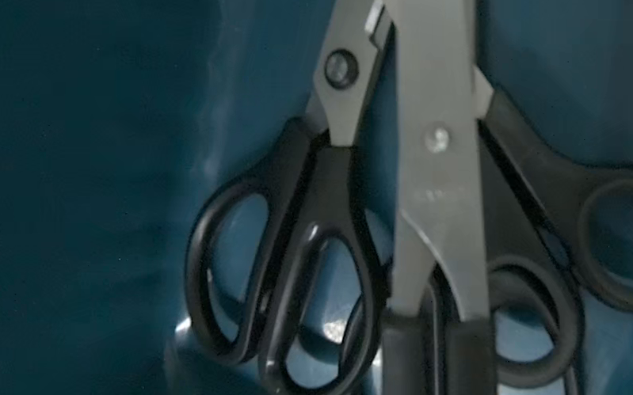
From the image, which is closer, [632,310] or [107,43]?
[632,310]

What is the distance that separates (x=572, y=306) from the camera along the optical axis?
119 millimetres

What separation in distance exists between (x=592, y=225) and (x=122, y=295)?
0.139 m

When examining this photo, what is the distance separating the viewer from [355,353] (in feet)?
0.491

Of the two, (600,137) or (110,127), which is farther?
(110,127)

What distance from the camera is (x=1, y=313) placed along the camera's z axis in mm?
148

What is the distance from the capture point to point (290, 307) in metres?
0.153

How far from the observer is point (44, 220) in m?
0.149

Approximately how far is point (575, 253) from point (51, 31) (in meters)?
0.128

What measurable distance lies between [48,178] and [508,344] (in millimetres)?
124

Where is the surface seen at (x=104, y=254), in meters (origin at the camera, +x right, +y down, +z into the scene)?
(-0.058, 0.016, 0.169)

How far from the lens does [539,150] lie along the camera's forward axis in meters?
0.126

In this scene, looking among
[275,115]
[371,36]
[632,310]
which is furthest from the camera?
[275,115]

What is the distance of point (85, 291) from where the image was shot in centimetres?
16.7

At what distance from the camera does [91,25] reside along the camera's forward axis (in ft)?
0.468

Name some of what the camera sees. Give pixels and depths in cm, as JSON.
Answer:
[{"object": "teal plastic box", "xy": [55, 120], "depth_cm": 14.3}]

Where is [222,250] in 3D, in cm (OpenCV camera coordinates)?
(-2.8, 1.6, 17.9)

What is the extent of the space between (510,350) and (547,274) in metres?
0.035
